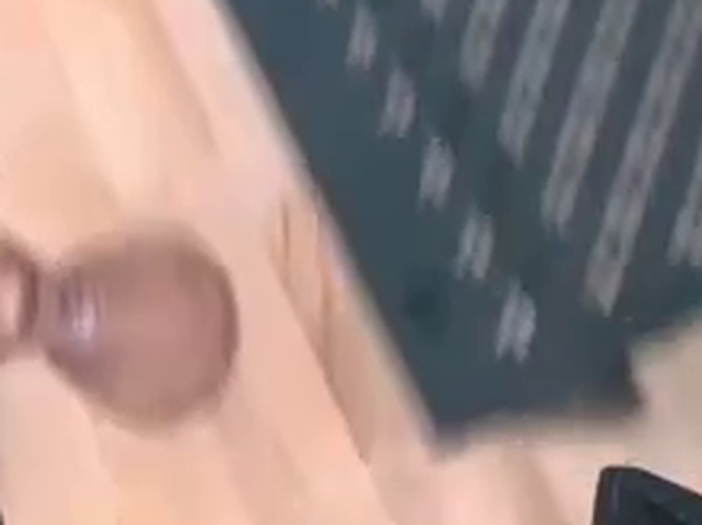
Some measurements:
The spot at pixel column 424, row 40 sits 20.1 cm from the camera.
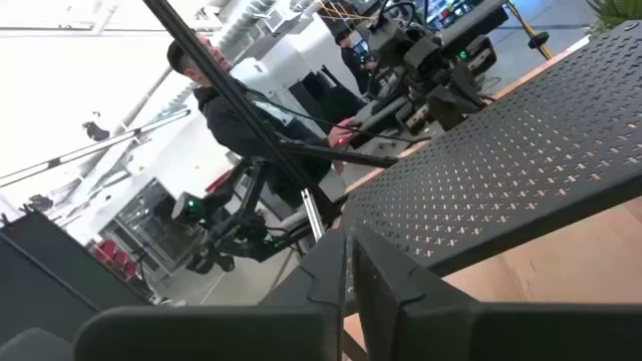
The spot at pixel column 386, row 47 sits 53.2 cm from the camera.
